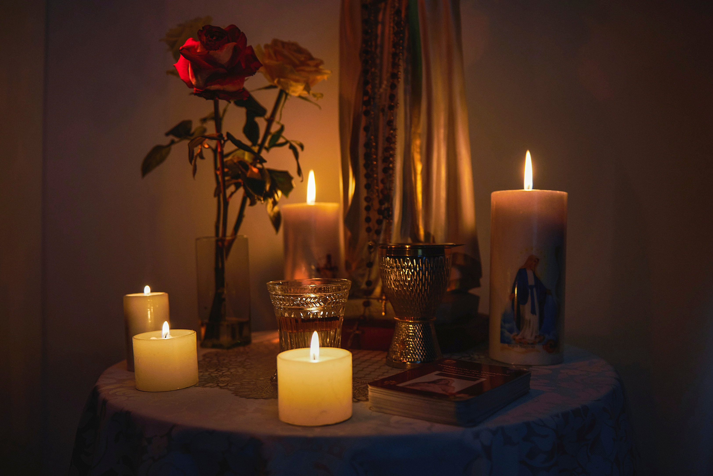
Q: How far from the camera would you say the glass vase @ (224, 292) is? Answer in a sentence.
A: From the viewpoint of this photo, the glass vase @ (224, 292) is 689 mm away.
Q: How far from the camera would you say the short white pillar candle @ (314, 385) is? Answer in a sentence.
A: From the viewpoint of this photo, the short white pillar candle @ (314, 385) is 438 mm away.
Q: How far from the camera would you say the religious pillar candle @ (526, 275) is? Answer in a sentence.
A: From the viewpoint of this photo, the religious pillar candle @ (526, 275) is 591 mm away.
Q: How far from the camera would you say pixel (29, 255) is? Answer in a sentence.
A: From the viewpoint of this photo, pixel (29, 255) is 789 mm away.
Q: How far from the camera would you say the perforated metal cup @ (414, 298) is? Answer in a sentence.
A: From the viewpoint of this photo, the perforated metal cup @ (414, 298) is 574 mm away.
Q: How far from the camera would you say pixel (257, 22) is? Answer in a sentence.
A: From the viewpoint of this photo, pixel (257, 22) is 844 mm away.
